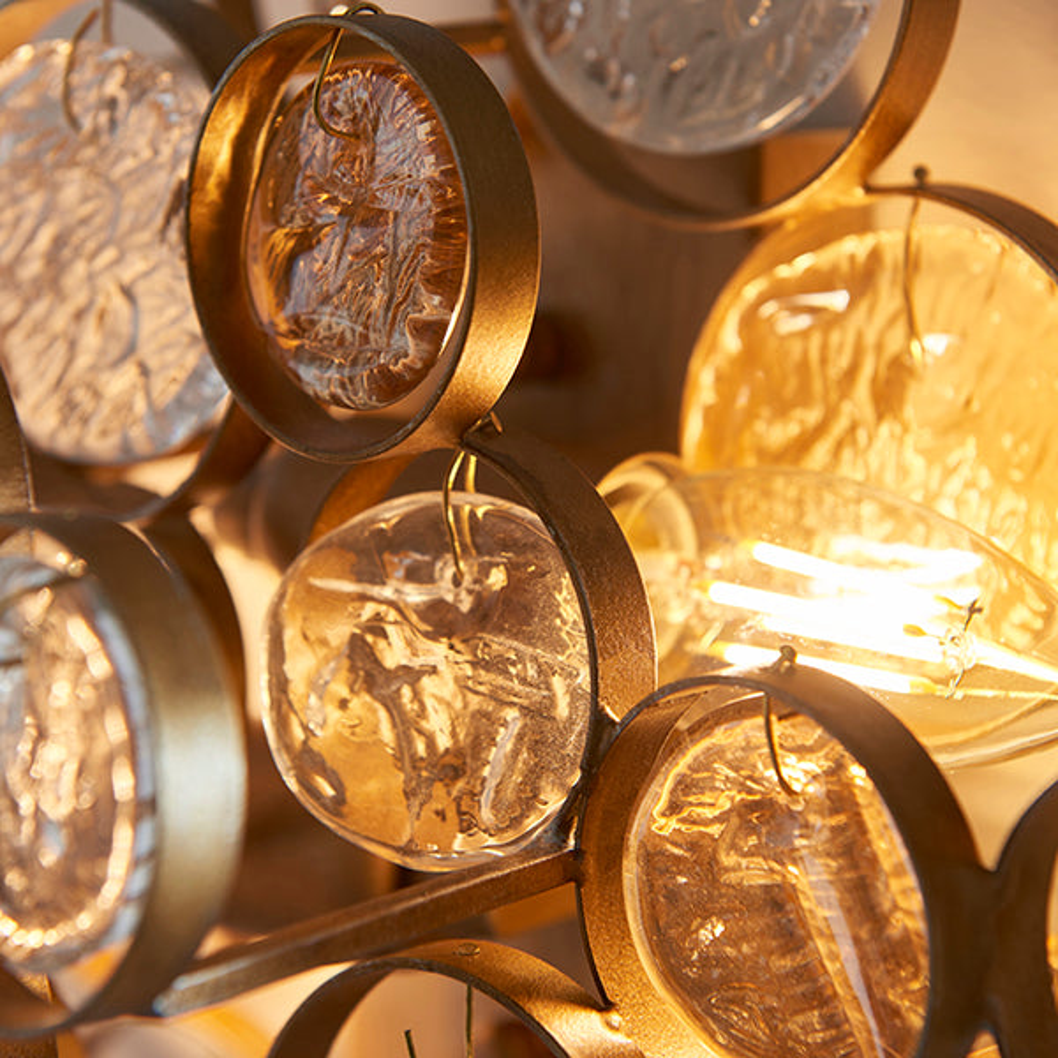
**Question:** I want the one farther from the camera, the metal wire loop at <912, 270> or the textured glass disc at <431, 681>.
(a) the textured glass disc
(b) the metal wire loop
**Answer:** b

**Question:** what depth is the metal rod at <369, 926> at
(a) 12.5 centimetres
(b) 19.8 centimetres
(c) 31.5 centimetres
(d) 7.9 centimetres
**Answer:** c

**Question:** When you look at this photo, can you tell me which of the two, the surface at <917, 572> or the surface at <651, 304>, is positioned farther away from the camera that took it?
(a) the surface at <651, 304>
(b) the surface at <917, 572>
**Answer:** a

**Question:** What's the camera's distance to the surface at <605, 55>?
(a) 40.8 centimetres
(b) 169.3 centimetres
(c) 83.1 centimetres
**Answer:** a

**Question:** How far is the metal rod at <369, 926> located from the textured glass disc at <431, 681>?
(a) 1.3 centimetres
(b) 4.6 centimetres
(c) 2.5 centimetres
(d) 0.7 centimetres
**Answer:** b

